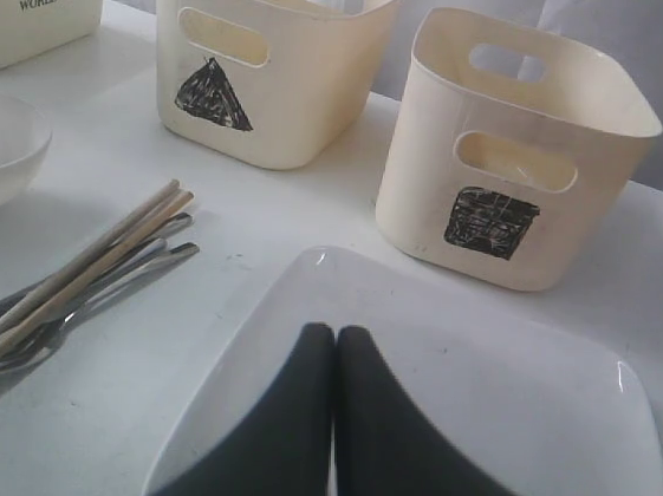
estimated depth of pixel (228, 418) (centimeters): 30.7
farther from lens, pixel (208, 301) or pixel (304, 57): pixel (304, 57)
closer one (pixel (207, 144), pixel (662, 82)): pixel (207, 144)
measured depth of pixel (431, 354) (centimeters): 37.9
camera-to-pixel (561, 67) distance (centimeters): 57.7
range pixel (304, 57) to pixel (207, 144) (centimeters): 13.6
